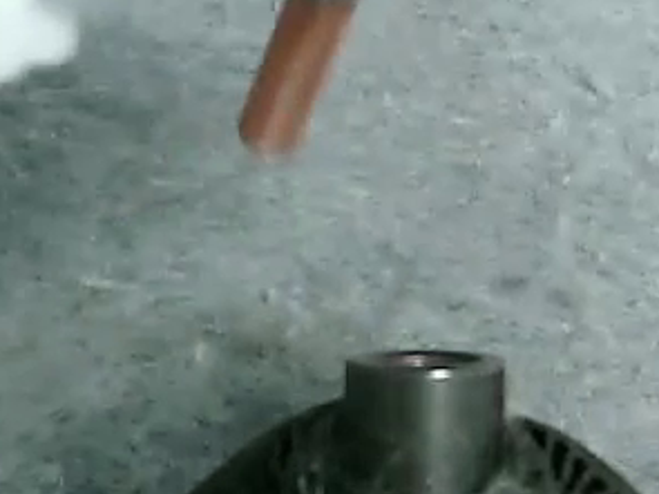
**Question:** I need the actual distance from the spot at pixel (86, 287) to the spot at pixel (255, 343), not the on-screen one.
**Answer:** ~42 mm

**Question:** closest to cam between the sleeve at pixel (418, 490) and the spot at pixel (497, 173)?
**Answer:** the sleeve at pixel (418, 490)

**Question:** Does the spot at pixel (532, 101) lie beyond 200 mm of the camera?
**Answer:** yes

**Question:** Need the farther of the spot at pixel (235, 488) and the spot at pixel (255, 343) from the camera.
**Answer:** the spot at pixel (255, 343)

